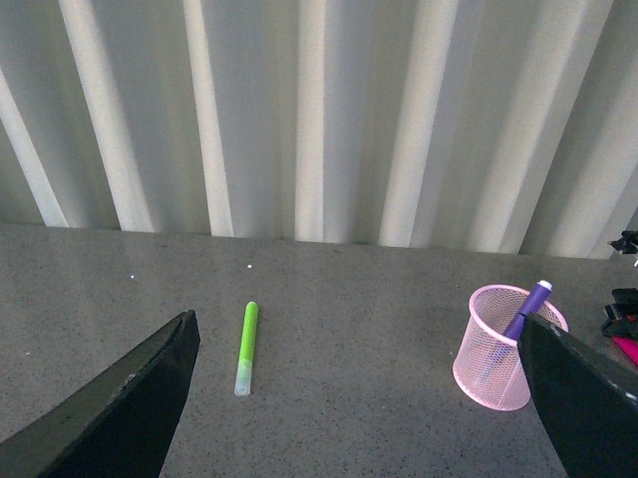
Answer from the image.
Input: camera to the surface at (132, 235) distance pls
Output: 0.674 m
Input: Report the depth value at the surface at (485, 353).
Output: 0.379 m
Input: From the camera's viewpoint, is the surface at (611, 376) closer in than the surface at (178, 170)? True or false?
Output: true
